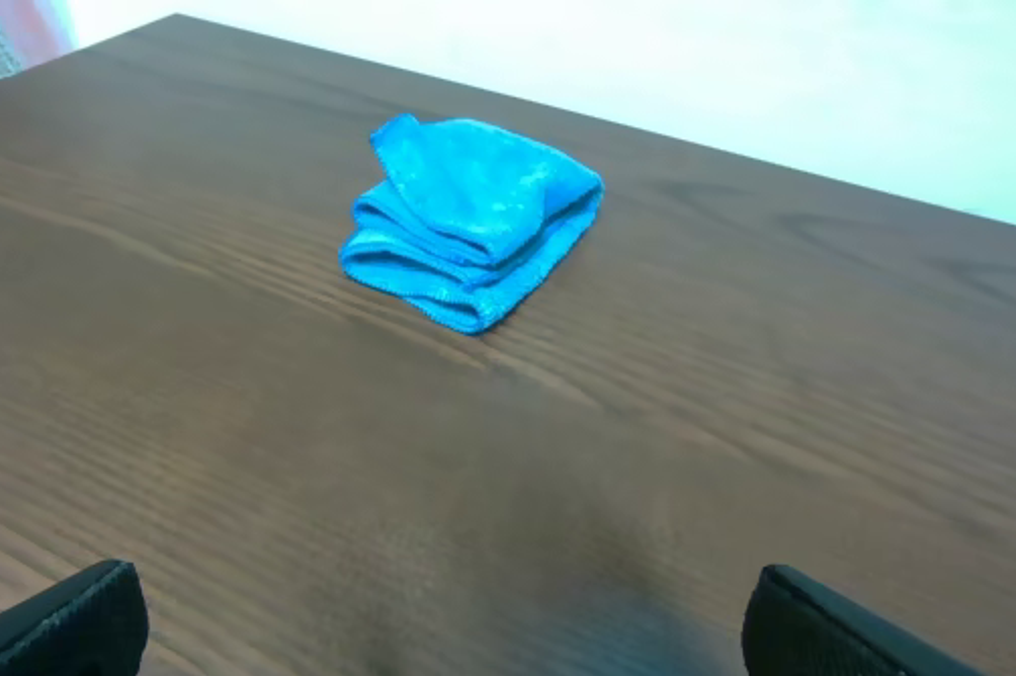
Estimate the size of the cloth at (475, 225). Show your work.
Actual size ≈ 11.2 cm
Edges: (381, 184), (557, 262)
Apparent size = sqrt((557 - 381)^2 + (262 - 184)^2) = 193 px
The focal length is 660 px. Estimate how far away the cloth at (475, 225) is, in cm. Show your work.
Distance from the camera = focal length * actual size / apparent size = 660 * 11.2 / 193 = 38.3 cm
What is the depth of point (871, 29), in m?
0.50
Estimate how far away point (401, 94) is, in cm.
57.3
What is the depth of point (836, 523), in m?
0.28
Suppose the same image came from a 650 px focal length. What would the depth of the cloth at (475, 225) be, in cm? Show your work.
Distance from the camera = focal length * actual size / apparent size = 650 * 11.2 / 193 = 37.7 cm
